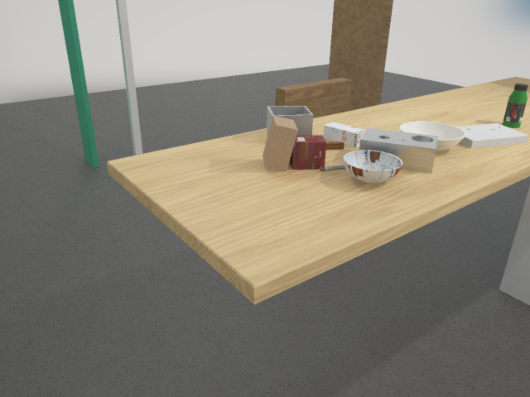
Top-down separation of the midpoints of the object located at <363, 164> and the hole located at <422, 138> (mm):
154
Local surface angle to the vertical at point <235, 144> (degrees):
90
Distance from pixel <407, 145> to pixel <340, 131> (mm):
195
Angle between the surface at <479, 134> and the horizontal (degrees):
0
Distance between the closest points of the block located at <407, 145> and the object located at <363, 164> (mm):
22
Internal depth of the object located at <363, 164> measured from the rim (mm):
38
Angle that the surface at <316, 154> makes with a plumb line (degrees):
0
